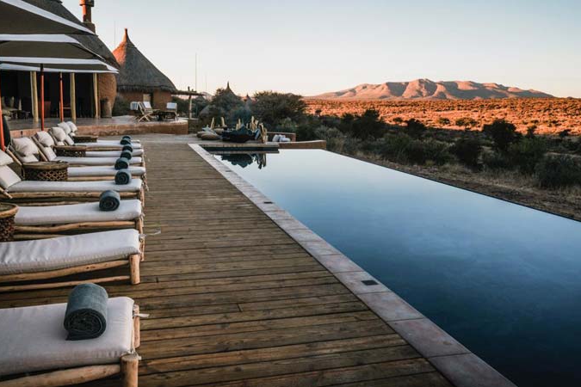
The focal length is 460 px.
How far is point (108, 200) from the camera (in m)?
4.211
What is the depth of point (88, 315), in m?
2.064
